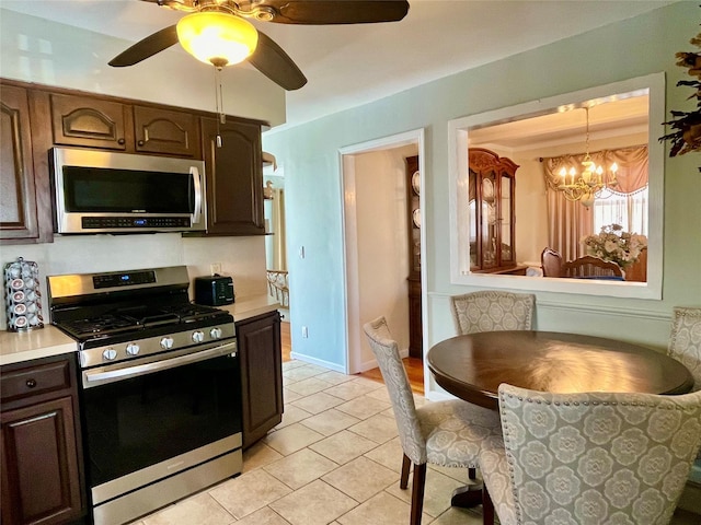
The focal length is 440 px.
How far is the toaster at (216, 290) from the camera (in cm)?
296.7
